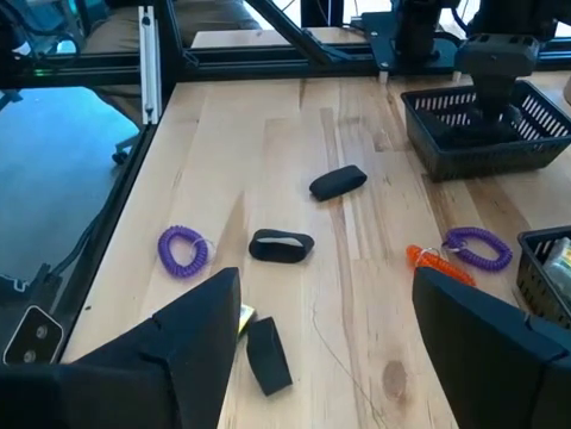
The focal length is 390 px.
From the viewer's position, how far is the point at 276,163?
0.444 meters

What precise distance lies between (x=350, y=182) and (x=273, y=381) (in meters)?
0.214

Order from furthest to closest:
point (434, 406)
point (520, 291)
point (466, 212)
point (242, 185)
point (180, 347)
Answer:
point (242, 185) > point (466, 212) > point (520, 291) > point (434, 406) > point (180, 347)

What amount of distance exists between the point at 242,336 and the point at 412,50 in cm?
46.7

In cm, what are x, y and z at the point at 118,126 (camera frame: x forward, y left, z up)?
(194.8, 83.3, 43.7)

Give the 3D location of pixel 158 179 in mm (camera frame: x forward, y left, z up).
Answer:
(435, 141, 39)

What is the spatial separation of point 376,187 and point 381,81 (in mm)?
222

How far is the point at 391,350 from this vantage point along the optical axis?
28.7 centimetres

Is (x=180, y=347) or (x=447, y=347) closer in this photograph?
(x=180, y=347)

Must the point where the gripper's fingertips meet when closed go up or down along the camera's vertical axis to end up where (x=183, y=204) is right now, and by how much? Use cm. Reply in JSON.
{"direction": "up", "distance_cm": 2.9}

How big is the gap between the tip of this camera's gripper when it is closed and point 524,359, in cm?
5.4

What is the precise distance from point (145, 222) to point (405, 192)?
10.49 inches

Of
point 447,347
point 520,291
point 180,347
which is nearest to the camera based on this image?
point 180,347

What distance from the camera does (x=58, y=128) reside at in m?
1.975

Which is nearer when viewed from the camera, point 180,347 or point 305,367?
point 180,347

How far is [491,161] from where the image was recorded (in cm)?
38.2

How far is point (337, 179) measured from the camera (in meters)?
0.399

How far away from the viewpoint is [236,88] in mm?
564

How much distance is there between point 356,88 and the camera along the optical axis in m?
0.548

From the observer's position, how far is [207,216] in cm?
39.2

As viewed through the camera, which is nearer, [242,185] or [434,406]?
[434,406]

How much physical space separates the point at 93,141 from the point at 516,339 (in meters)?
2.088

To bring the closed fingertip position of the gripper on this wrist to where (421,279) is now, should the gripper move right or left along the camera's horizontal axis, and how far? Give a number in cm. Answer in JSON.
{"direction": "right", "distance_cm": 2.1}

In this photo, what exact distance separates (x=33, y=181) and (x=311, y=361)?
1.807 m

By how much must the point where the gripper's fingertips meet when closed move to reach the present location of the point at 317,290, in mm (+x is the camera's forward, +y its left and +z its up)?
(217, -13, -45)

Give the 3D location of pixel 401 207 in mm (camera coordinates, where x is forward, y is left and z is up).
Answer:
(386, -117, 7)

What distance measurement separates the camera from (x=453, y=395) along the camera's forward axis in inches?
3.32
